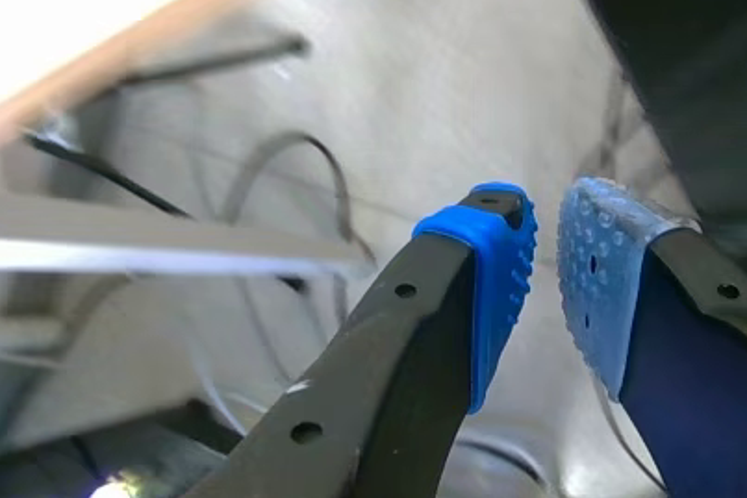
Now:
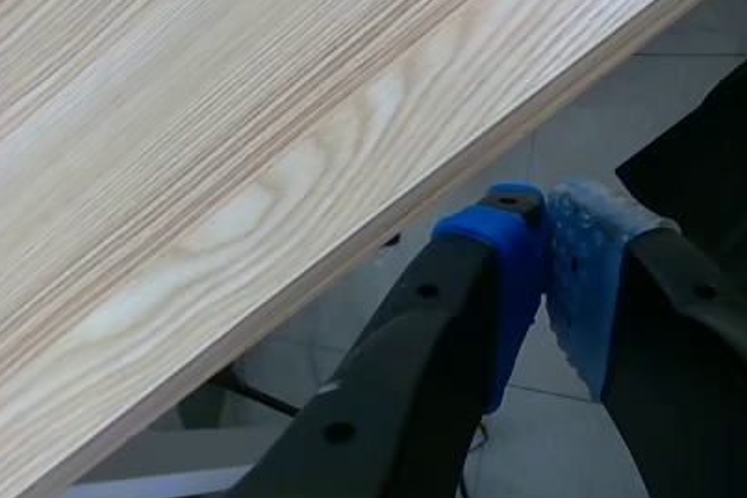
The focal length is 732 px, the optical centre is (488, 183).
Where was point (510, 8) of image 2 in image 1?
out of view
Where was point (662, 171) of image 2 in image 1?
out of view
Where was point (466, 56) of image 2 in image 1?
out of view
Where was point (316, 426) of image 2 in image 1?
on the gripper
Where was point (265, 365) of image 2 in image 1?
[142, 164]
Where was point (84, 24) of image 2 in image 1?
out of view
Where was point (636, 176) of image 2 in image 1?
out of view
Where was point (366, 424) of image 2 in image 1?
on the gripper
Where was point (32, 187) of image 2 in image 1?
out of view
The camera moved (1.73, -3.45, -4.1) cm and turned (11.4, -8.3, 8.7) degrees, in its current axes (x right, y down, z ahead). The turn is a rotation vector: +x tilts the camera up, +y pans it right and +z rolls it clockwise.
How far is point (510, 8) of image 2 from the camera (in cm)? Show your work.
Same point in image 1: out of view, so can't triangulate
Depth ≈ 20.5 cm
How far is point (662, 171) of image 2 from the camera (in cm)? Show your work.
Same point in image 1: out of view, so can't triangulate
Depth ≈ 41.7 cm
